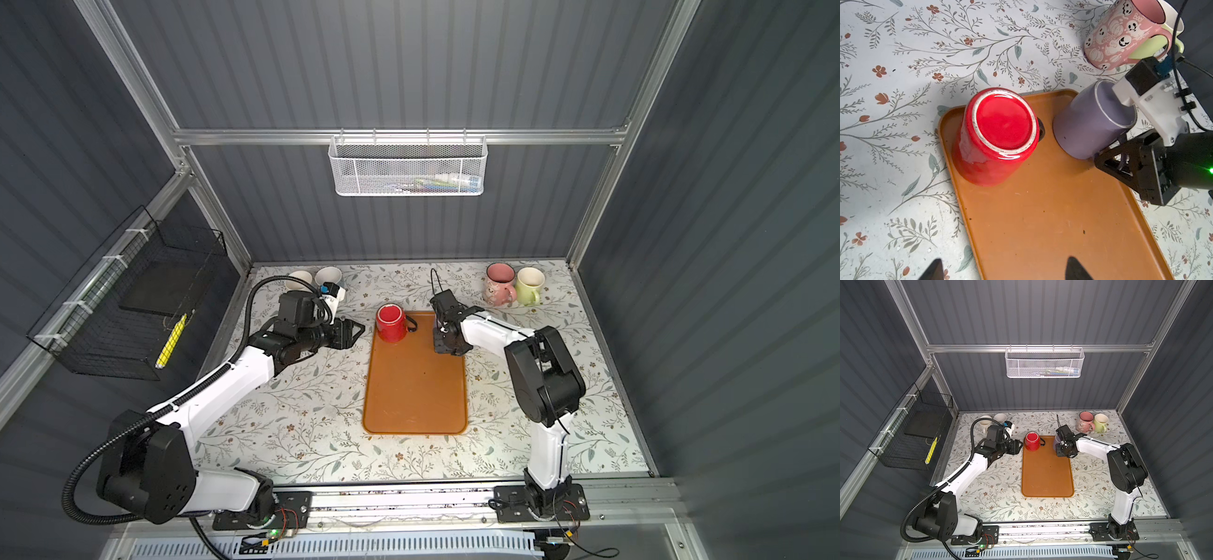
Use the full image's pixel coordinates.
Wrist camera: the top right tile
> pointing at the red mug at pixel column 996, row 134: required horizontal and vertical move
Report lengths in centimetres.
left by 0.5 centimeters; up by 0.8 centimeters
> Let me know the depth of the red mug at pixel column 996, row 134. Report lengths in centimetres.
20.6 centimeters
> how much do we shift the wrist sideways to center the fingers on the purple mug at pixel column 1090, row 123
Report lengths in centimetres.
right by 12.0 centimeters
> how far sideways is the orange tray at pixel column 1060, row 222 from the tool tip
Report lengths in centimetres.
right by 8.1 centimeters
